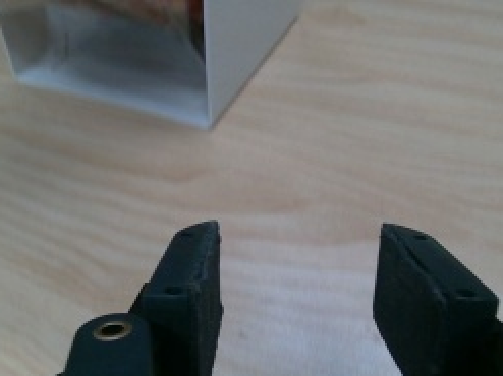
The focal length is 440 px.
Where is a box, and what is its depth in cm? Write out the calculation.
Position in the image: (117, 59)
Endpoints: (11, 64), (259, 64)
Span in pixels = 259 − 11 = 248 px
Actual span ≈ 15.0 cm
Depth = focal length × actual span ÷ span in pixels = 440 × 15.0 ÷ 248 = 26.6 cm
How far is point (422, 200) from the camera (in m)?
0.194
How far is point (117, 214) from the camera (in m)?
0.199
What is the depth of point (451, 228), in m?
0.184
